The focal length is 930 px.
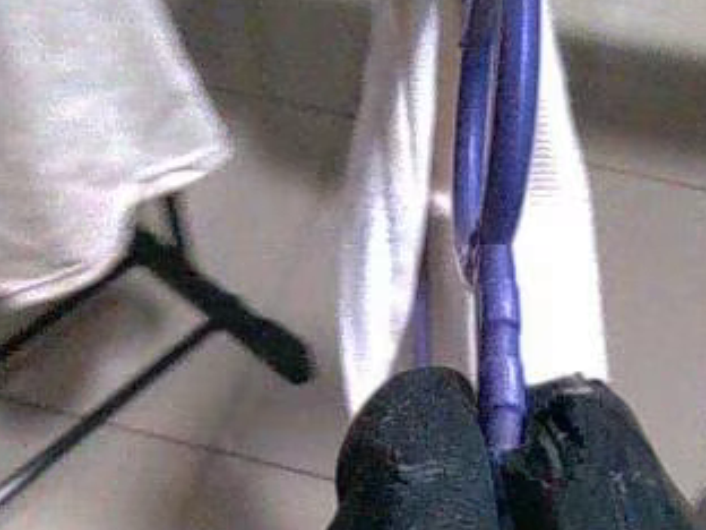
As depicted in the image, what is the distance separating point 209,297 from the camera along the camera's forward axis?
1.04 m

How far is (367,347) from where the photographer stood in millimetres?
149

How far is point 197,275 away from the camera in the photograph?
105.7 cm

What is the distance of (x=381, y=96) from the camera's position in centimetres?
15.7

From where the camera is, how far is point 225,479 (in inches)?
36.85

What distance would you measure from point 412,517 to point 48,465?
3.121ft

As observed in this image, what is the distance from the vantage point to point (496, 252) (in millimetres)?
103

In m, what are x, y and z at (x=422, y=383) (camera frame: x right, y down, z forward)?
(0.006, 0.011, 0.084)

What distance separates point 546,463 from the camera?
0.07m

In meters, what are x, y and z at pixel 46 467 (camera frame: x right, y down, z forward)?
(-0.312, 0.209, 0.943)

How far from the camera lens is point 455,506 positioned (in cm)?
6.8

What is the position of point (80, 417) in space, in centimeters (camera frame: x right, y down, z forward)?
(-29.0, 16.5, 98.8)

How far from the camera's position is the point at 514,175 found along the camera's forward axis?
0.10 m
